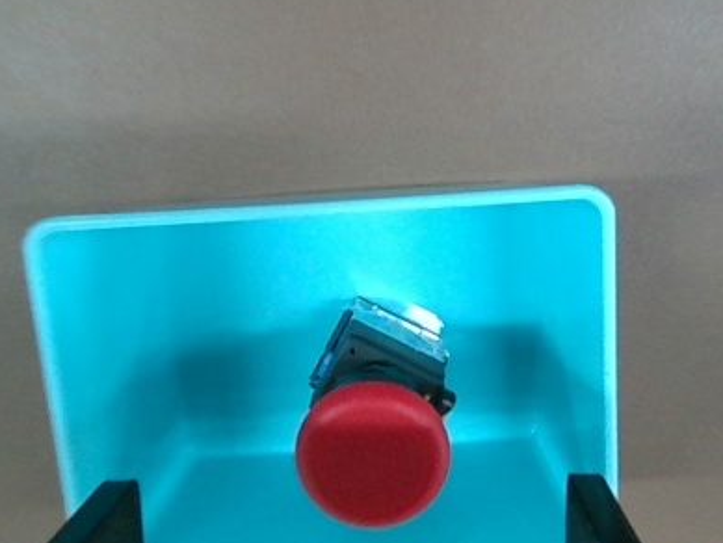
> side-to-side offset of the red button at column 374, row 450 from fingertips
0.3 centimeters right.
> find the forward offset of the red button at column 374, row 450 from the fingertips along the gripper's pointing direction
Roughly 0.8 centimeters.
